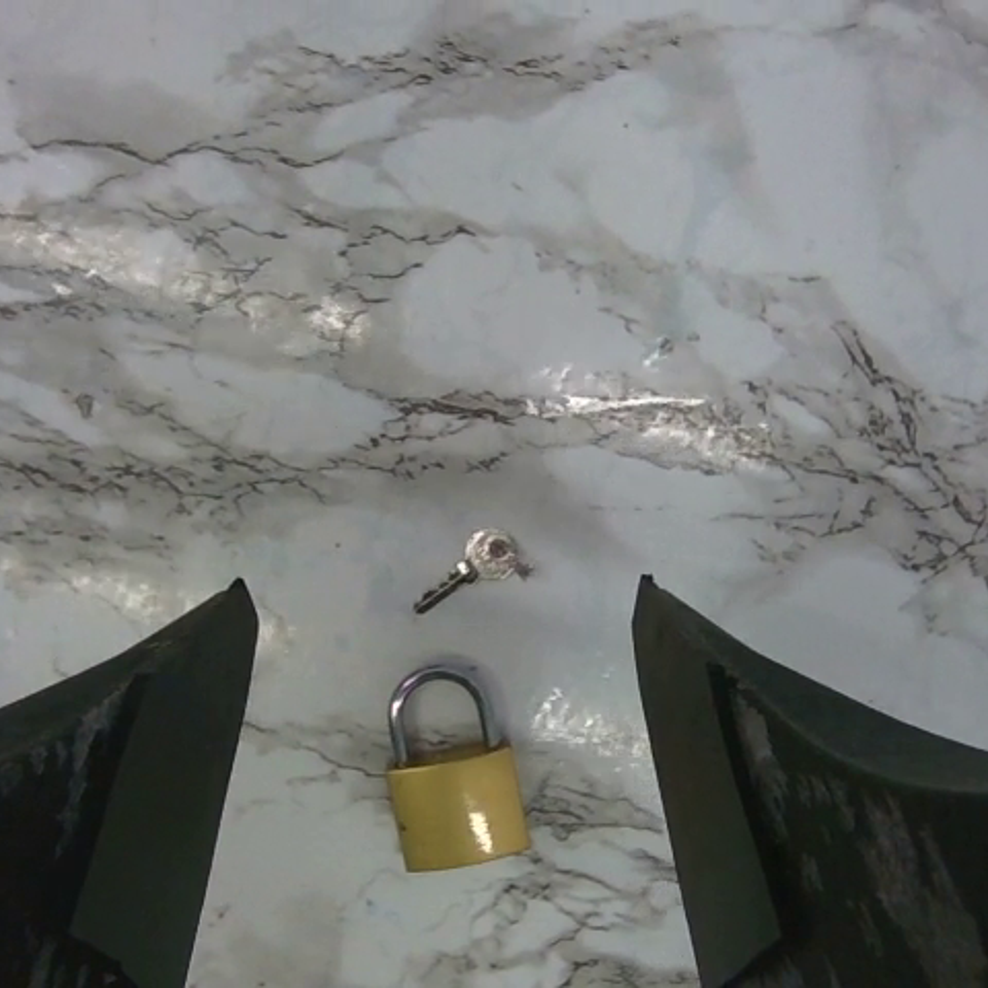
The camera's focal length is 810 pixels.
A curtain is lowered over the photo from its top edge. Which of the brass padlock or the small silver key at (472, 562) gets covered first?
the small silver key
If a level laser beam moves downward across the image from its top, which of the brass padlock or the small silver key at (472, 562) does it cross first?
the small silver key
